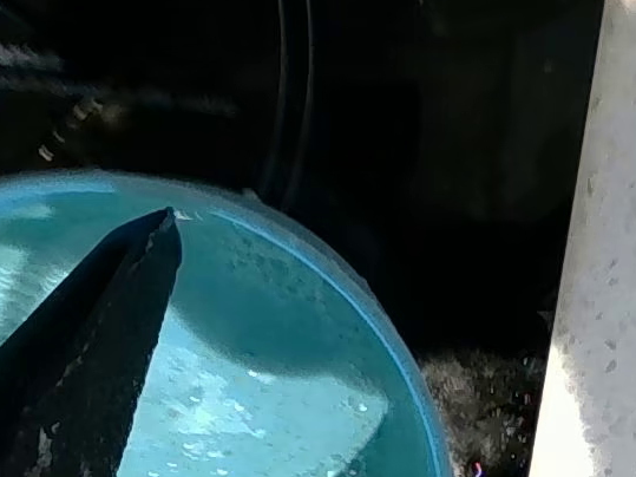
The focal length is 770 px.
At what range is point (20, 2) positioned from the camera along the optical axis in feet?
0.552

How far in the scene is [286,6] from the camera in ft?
0.544

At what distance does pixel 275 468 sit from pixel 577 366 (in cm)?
7.2

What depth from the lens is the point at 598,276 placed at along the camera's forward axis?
0.549 feet

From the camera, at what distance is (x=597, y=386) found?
168 millimetres

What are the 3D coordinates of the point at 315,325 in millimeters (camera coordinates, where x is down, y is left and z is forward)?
(19, 0, 165)

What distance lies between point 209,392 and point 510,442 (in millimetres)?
70

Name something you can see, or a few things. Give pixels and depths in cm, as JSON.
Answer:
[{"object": "dark cooktop", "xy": [398, 84], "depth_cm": 16.6}, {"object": "teal bowl", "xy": [292, 461], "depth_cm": 17.1}]

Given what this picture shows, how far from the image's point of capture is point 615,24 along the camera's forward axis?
0.163 meters

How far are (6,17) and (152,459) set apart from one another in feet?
0.327

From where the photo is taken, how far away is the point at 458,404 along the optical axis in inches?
6.91

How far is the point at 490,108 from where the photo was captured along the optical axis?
166mm

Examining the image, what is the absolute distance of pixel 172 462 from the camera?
173 millimetres

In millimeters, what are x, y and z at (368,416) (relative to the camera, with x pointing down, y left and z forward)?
(39, -11, 167)

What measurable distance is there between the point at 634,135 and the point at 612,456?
0.240 feet
